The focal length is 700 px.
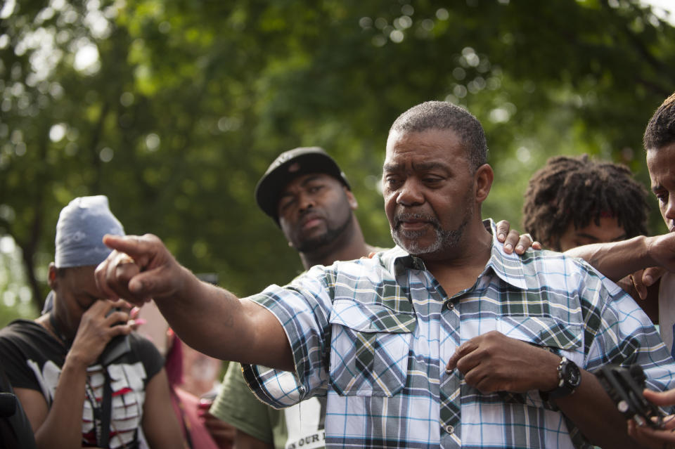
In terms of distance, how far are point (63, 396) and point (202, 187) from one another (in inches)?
527

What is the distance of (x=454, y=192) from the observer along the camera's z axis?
2.63m

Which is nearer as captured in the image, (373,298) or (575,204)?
(373,298)

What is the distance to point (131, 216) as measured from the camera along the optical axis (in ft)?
49.6

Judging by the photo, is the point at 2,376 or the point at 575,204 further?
the point at 575,204

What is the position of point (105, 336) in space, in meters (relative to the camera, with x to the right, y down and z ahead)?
(-1.17, 0.57, 3.53)

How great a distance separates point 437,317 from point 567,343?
1.50 feet

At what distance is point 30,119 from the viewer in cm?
1416

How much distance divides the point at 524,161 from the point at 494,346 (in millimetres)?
26423

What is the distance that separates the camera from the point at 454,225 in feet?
8.68

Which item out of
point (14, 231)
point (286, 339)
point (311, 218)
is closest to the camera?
point (286, 339)

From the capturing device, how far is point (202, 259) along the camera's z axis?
54.1ft

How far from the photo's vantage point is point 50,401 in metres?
3.47

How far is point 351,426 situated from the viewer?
2.36m

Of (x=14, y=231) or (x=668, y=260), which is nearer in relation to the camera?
(x=668, y=260)

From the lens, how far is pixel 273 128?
30.8 ft

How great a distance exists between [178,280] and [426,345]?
3.10 feet

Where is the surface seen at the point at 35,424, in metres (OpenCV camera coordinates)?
(-1.45, 0.96, 3.36)

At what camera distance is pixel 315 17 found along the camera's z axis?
29.2ft

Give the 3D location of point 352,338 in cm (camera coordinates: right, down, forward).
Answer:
(5, 40, 246)

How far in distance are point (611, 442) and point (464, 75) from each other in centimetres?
647

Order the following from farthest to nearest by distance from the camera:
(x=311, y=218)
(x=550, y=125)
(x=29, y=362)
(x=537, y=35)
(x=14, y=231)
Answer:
(x=550, y=125), (x=14, y=231), (x=537, y=35), (x=311, y=218), (x=29, y=362)

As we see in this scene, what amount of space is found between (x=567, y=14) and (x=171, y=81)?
664 cm
